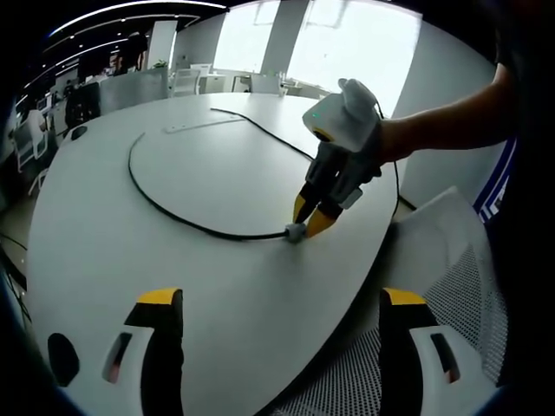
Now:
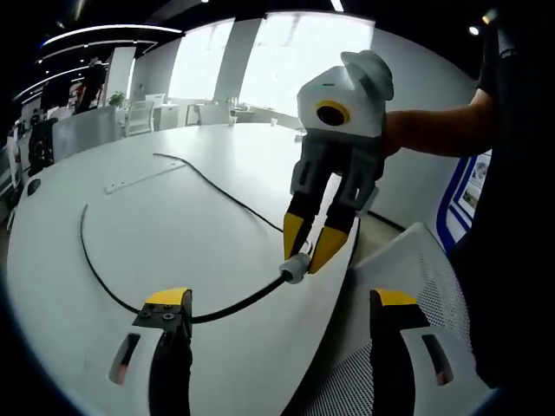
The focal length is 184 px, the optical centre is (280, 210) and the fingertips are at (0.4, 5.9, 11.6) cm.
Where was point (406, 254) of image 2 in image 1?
[445, 216]
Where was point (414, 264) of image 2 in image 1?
[454, 226]
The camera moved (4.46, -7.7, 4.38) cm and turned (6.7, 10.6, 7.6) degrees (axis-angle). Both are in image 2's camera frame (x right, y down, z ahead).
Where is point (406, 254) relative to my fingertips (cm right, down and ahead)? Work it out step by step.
Same point in image 1: (445, 216)
Lens distortion: too large to triangulate
Depth ≈ 25.5 cm
Right of the camera ≈ 21.5 cm
Down from the camera ≈ 7.6 cm
From the fingertips = (right, down, depth) - fingertips = (21.5, 7.6, 25.5) - (0.4, 5.9, 11.6) = (21.1, 1.7, 13.9) cm
If I closed now, would that point be between the fingertips? no
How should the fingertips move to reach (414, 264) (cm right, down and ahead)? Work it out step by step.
Same point in image 1: (454, 226)
Lens distortion: too large to triangulate
Depth ≈ 22.6 cm
Right of the camera ≈ 21.2 cm
Down from the camera ≈ 8.7 cm
From the fingertips = (right, down, depth) - fingertips = (21.2, 8.7, 22.6) - (0.4, 5.9, 11.6) = (20.8, 2.8, 11.0) cm
If I closed now, would that point be between the fingertips? no
